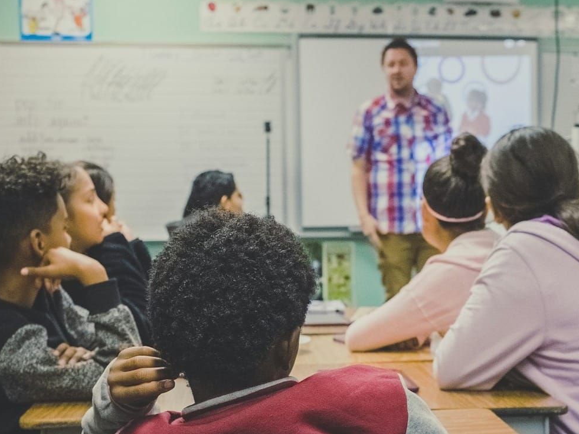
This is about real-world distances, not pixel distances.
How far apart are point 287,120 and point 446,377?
3513mm

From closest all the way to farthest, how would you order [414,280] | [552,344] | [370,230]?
[552,344] → [414,280] → [370,230]

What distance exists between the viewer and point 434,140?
448 cm

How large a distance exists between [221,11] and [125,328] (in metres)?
3.61

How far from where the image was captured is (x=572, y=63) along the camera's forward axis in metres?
5.21

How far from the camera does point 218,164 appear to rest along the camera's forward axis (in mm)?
4922

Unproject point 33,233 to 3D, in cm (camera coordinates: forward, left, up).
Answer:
(165, 53, -3)

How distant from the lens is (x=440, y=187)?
6.75 feet

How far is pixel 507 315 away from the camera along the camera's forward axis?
148 centimetres

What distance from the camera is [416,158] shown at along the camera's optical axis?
450 cm

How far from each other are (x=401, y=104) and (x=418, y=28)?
33.6 inches

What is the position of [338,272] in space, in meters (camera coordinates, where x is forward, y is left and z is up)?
(5.00, -0.31, -0.35)

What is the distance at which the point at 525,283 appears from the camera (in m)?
1.47

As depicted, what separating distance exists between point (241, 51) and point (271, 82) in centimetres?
26

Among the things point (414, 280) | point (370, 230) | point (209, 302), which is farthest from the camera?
point (370, 230)

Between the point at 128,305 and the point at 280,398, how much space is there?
1.16 meters

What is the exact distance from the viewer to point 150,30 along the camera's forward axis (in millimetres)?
4865

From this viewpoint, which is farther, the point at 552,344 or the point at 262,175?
the point at 262,175

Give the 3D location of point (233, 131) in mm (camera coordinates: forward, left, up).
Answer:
(4919, 344, 522)

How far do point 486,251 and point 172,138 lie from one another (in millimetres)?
3216

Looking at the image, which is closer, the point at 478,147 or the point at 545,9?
the point at 478,147

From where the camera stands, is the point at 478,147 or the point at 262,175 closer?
the point at 478,147

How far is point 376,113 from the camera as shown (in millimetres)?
4498
